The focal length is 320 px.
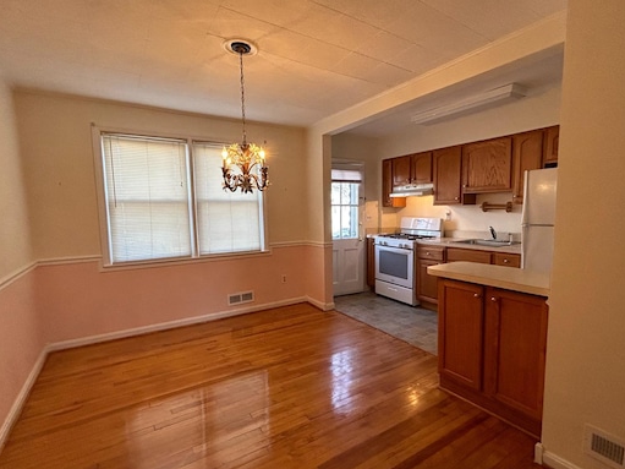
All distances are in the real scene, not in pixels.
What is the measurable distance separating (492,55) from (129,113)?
3.63 m

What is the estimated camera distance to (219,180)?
4.24 m

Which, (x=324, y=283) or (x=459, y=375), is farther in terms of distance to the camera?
(x=324, y=283)

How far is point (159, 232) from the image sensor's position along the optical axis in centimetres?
391

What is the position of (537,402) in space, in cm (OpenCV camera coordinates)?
(137, 102, 181)

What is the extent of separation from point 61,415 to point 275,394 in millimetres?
1520

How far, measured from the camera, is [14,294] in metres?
2.55

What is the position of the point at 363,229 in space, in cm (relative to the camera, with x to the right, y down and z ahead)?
(93, -7, 552)

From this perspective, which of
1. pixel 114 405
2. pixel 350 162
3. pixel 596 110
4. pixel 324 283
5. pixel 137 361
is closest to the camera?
pixel 596 110

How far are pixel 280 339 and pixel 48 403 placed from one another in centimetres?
196

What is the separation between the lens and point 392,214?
5700 millimetres

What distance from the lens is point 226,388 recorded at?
2.58m

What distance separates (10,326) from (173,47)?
7.71ft

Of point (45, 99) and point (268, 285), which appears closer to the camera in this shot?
point (45, 99)

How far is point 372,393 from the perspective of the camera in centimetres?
241

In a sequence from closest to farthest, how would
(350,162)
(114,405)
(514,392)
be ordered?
(514,392)
(114,405)
(350,162)

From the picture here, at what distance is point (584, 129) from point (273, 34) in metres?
1.92

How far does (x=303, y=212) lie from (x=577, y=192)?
3.62 meters

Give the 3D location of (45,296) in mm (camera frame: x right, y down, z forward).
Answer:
(-2726, 652, 3372)

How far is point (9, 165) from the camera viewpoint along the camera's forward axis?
111 inches

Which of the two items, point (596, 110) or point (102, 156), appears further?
point (102, 156)

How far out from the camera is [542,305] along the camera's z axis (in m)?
1.77

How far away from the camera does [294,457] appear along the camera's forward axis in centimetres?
180
